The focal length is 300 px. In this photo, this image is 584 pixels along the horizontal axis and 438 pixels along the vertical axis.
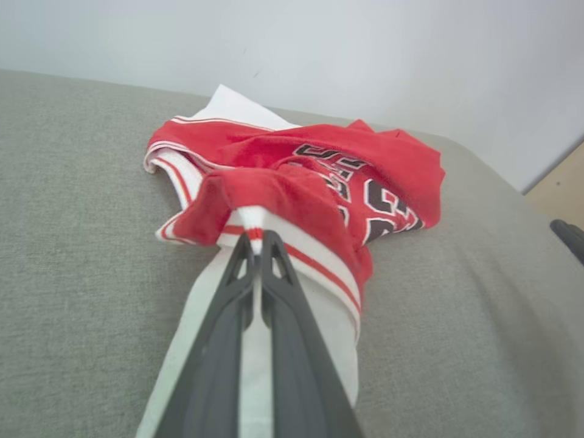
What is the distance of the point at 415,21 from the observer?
616 millimetres

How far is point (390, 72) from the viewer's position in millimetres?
678

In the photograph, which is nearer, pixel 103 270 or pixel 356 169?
pixel 103 270

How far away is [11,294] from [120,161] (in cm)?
13.4

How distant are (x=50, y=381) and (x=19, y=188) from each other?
0.139 metres

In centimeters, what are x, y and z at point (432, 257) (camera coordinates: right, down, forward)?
(14.4, 4.0, 31.8)

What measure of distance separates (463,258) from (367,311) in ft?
0.545

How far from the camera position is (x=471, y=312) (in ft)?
0.942

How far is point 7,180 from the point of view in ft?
0.599

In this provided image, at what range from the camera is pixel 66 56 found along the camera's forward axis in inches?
16.82

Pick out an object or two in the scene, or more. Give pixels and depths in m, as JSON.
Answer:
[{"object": "garment", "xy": [382, 165], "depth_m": 0.279}]

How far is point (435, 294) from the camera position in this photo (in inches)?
11.14

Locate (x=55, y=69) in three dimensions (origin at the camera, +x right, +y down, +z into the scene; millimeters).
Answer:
(-386, -248, 430)

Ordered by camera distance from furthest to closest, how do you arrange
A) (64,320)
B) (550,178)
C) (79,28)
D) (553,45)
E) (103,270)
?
(550,178)
(553,45)
(79,28)
(103,270)
(64,320)

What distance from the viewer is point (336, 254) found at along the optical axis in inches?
5.61

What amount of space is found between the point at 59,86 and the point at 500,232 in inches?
22.56

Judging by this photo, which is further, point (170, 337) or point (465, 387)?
point (465, 387)

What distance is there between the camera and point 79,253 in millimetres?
171
